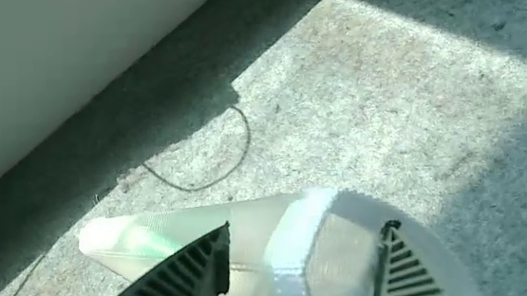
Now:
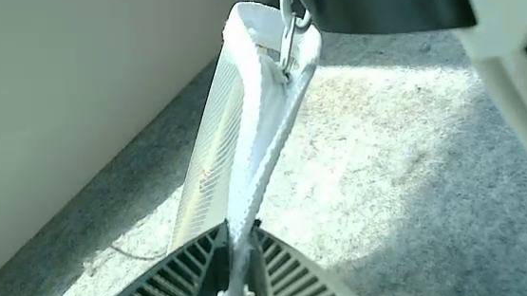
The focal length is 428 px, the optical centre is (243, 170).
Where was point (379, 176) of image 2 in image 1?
[423, 165]
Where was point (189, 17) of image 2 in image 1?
out of view
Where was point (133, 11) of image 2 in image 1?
out of view
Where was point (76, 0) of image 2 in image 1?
out of view
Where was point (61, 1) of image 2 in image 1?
out of view
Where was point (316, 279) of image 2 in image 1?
on the gripper
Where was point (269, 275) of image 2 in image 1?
on the gripper
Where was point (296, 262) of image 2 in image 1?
on the gripper
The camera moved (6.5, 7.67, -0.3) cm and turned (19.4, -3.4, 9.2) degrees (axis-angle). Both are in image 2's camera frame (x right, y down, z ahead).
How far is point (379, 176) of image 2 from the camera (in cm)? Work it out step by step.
In image 1: (423, 165)
Lens distortion: small
Without the rotation = (423, 165) rotated by (-19.4, 3.4, -9.2) degrees = (471, 282)
Disparity in y = 282 − 176 = 106 px
Pixels from centre = 282 − 170 = 112 px
Depth = (focal length × move down − pixels from centre × move ahead) ÷ disparity = (428 × 7.67 − 112 × (-0.3)) ÷ 106 = (3282.76 − (-33.6)) ÷ 106 = 3316.36 ÷ 106 = 31.3 cm
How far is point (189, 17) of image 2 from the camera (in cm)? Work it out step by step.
In image 1: out of view, so can't triangulate
Estimated depth ≈ 57.0 cm
